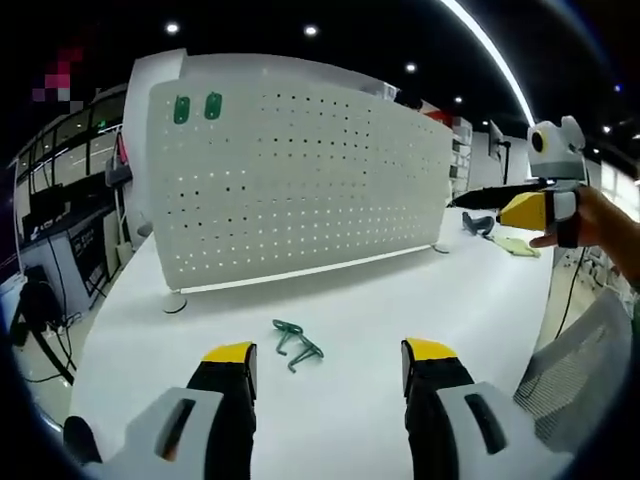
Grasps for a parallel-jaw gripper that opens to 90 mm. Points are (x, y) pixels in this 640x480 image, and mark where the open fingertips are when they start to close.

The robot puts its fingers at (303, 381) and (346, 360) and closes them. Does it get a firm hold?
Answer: No

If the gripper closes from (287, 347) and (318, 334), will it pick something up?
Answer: Yes

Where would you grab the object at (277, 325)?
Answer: [[291, 344], [312, 334]]

